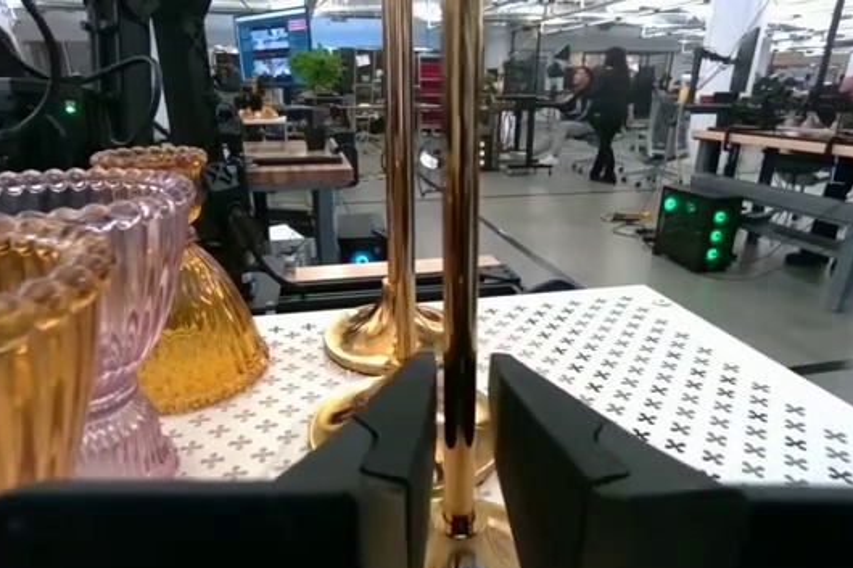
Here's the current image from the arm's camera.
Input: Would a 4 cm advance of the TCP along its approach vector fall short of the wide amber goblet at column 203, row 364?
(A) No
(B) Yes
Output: (B) Yes
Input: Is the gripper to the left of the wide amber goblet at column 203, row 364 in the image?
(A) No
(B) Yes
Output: (A) No
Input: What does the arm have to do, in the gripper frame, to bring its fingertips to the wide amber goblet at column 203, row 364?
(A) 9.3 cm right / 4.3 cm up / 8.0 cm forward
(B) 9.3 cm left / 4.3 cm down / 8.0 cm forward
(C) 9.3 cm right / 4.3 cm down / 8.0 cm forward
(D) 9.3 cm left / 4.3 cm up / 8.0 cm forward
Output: (B) 9.3 cm left / 4.3 cm down / 8.0 cm forward
